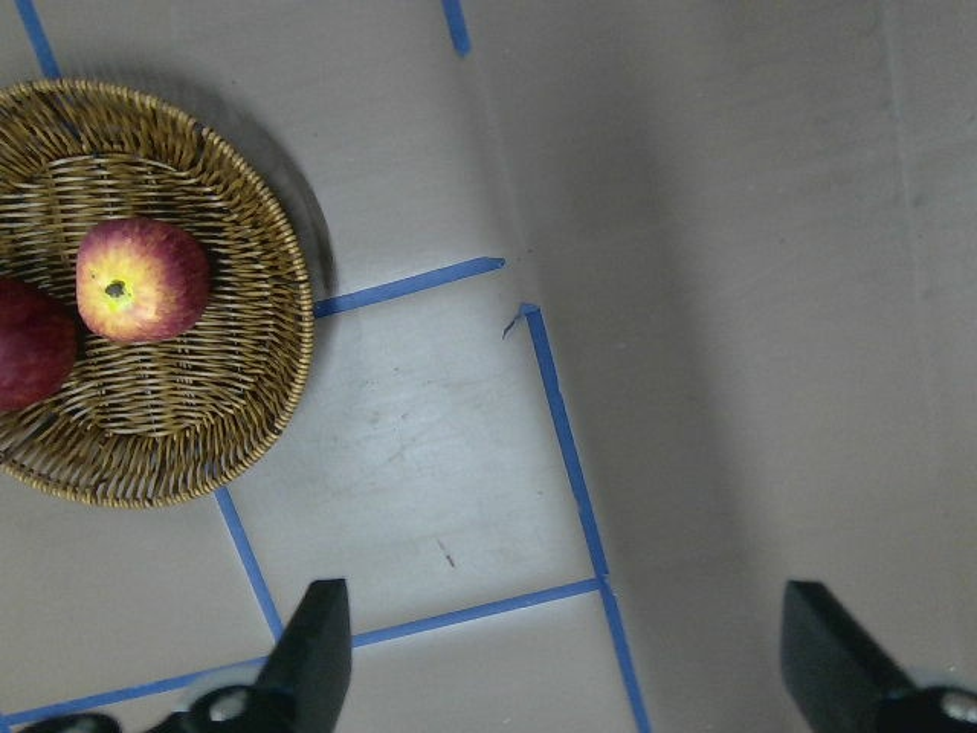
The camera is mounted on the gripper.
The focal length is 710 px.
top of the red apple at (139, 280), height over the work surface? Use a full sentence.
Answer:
The top of the red apple at (139, 280) is 6.9cm above the work surface.
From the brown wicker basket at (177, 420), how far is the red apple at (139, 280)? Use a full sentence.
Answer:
As the crow flies, the brown wicker basket at (177, 420) to the red apple at (139, 280) is 12.1cm.
